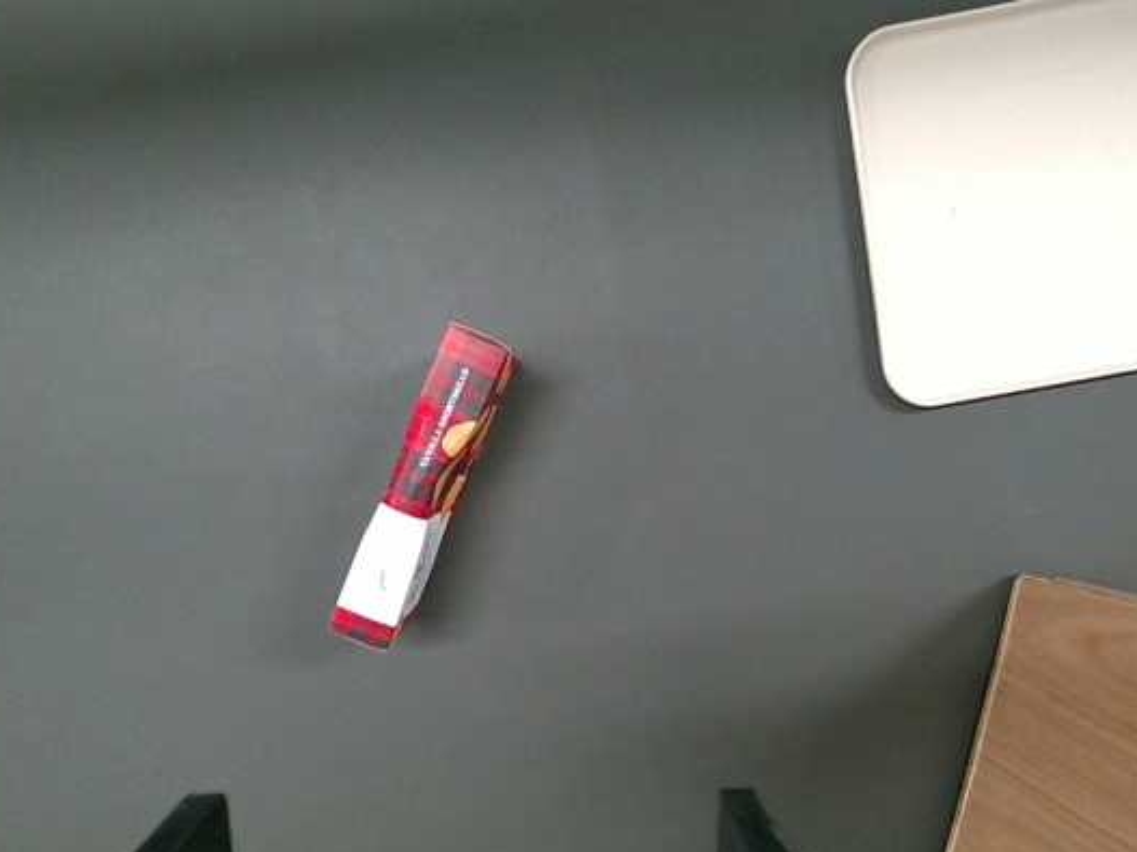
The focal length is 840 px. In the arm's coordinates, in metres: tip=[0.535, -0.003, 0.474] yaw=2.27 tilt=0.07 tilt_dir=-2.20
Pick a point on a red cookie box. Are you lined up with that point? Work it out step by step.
Red cookie box: pixel (421, 486)
Going straight down, the gripper lands at: (521, 539)
Error right in the image ≈ -0.059 m
Error up in the image ≈ 0.045 m
Image right, in the arm's axes = (cos(yaw), sin(yaw)) = (cos(2.27), sin(2.27)) = (-0.644, 0.765)
Image up, in the arm's axes = (-sin(yaw), cos(yaw)) = (-0.765, -0.644)
Move = error right × image right + error up × image up = -0.059 × (-0.644, 0.765) + 0.045 × (-0.765, -0.644) = (0.004, -0.074) m
Goal = tip + move = (0.535, -0.003) + (0.004, -0.074) = (0.539, -0.077) m
Distance to move = √(0.004² + (-0.074)²) = 0.074 m
Lined up (within 0.02 m)? 0.074 ≥ 0.02, so no
